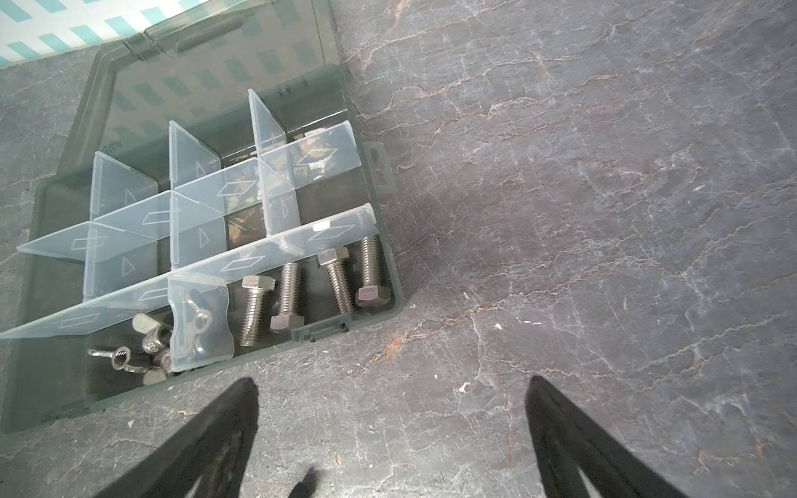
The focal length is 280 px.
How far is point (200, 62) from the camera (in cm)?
33.3
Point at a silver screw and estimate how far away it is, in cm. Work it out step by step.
Position in the image: (372, 294)
Edges: (373, 236), (373, 306)
Span in the image = 306 - 236 = 70 px
Real span ≈ 5.2 cm
Depth = focal length × real span / span in the image = 280 × 5.2 / 70 = 20.8 cm
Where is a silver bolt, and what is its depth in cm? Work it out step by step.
Position in the image: (289, 320)
Edges: (287, 263), (287, 329)
Span in the image = 329 - 263 = 66 px
Real span ≈ 4.9 cm
Depth = focal length × real span / span in the image = 280 × 4.9 / 66 = 20.8 cm
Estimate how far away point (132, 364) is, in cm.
22.4
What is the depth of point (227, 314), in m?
0.235
